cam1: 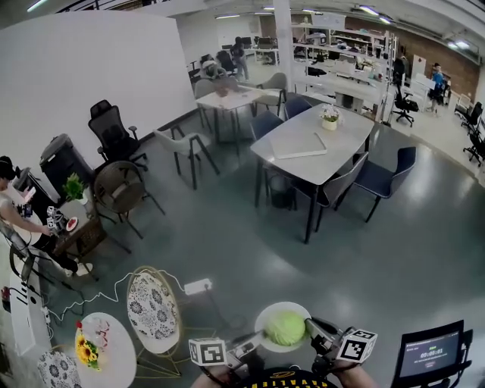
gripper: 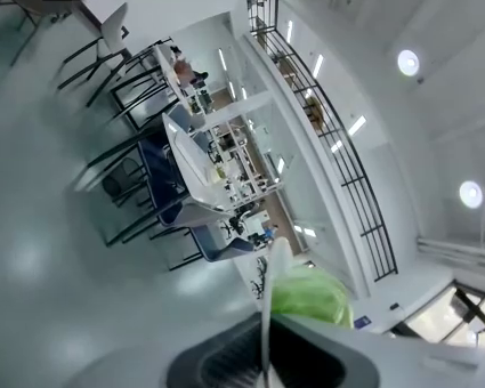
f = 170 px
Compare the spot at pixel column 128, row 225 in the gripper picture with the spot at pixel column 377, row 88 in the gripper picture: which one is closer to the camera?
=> spot at pixel column 128, row 225 in the gripper picture
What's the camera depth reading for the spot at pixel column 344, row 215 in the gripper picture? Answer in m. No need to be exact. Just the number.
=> 3.5
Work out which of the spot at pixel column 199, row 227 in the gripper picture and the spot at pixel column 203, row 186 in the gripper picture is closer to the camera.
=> spot at pixel column 203, row 186 in the gripper picture
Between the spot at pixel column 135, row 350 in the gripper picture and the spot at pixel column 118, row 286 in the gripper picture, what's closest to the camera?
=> spot at pixel column 135, row 350 in the gripper picture
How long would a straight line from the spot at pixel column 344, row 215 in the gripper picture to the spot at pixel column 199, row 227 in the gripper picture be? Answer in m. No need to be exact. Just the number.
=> 3.3
